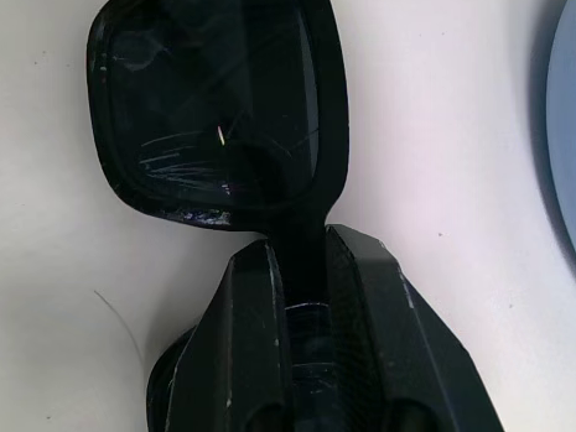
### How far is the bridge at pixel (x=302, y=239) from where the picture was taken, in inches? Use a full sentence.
The camera sees the bridge at pixel (x=302, y=239) at a depth of 3.8 in.

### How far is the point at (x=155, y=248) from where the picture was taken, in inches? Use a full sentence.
The camera sees the point at (x=155, y=248) at a depth of 4.0 in.

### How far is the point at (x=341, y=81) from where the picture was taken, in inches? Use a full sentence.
The camera sees the point at (x=341, y=81) at a depth of 3.8 in.

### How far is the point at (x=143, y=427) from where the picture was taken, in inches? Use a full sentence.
The camera sees the point at (x=143, y=427) at a depth of 3.9 in.

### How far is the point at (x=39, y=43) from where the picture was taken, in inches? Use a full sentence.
The camera sees the point at (x=39, y=43) at a depth of 3.6 in.

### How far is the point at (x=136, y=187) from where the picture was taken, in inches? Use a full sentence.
The camera sees the point at (x=136, y=187) at a depth of 3.6 in.

